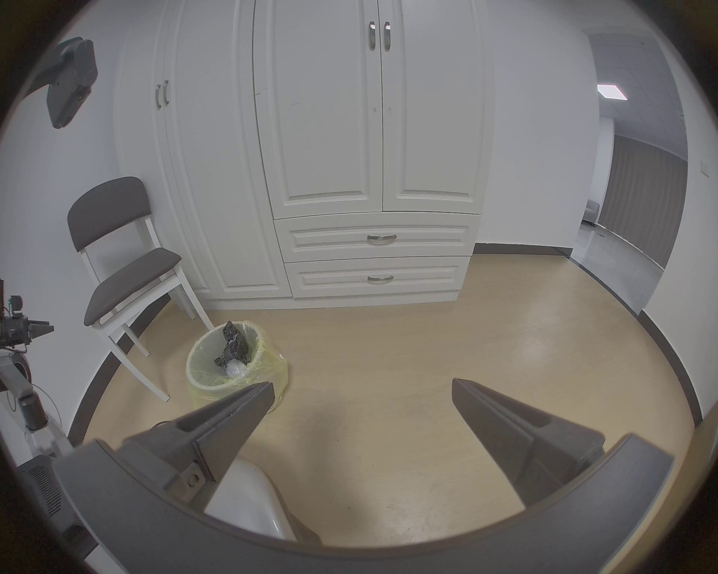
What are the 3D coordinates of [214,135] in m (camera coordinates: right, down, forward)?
(-0.494, -0.519, 0.448)

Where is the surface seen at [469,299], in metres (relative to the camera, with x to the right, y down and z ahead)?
(0.577, 0.061, 0.936)

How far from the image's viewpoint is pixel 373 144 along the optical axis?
1.718ft

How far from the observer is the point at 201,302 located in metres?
0.886

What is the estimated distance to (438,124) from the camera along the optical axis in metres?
0.478

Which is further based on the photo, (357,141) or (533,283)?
(533,283)

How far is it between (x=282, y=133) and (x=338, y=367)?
0.809 metres

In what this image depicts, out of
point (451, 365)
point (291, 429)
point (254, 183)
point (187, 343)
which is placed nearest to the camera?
point (291, 429)

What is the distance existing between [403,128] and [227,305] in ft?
3.602

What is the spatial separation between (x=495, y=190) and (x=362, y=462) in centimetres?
158.8

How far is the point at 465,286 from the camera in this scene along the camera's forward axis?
103.5 centimetres

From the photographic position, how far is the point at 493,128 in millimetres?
460

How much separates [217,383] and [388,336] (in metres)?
0.619

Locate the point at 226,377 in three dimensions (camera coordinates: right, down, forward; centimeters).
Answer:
(-38.6, 26.0, 46.2)

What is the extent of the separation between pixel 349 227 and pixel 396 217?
0.174 m

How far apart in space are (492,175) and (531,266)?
76.6 cm

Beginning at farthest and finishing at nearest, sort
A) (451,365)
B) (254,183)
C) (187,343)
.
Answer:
1. (187,343)
2. (451,365)
3. (254,183)

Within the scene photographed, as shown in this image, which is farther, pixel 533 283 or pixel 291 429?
pixel 533 283

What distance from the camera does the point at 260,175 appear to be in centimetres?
55.8

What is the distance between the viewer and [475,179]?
0.578 meters

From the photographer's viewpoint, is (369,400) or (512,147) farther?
(512,147)

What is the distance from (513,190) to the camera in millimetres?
1048

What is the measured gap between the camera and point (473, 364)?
2.070ft
